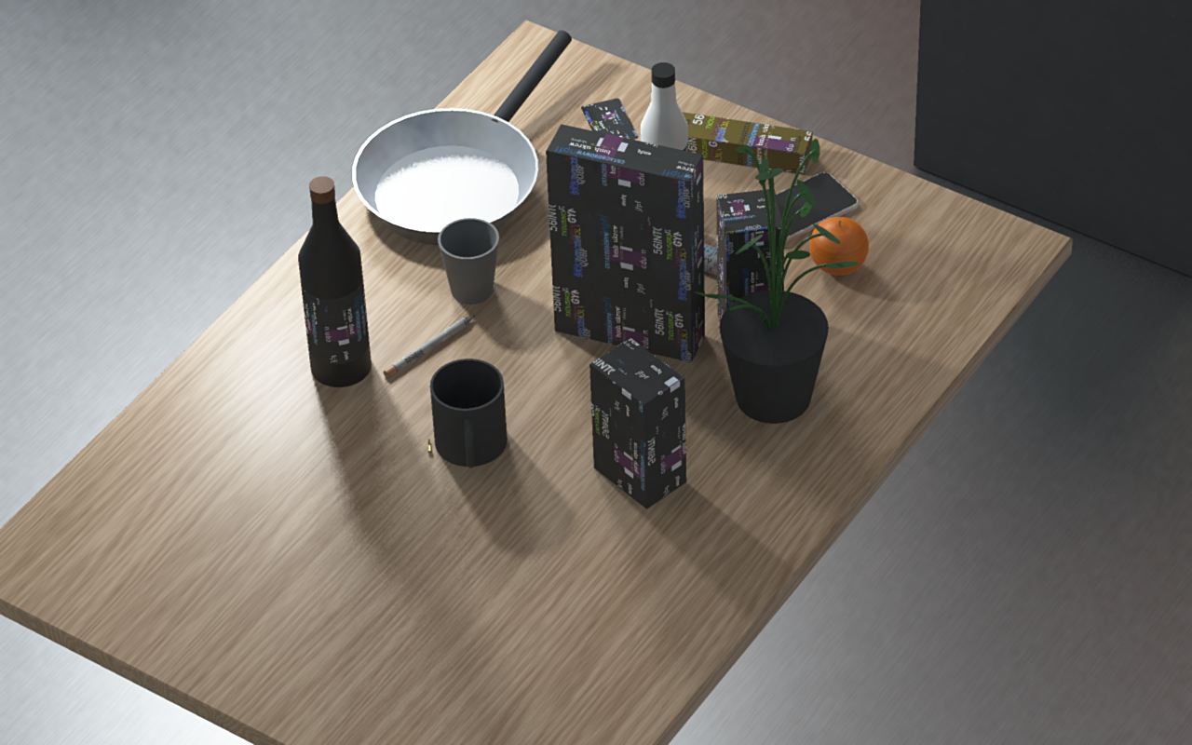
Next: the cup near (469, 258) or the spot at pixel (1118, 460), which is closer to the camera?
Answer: The cup near (469, 258)
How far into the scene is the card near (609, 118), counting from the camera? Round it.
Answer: About 5.0 meters
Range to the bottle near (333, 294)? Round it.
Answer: About 4.5 meters
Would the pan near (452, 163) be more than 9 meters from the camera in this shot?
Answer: Nope
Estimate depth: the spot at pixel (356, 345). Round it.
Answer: About 4.6 meters
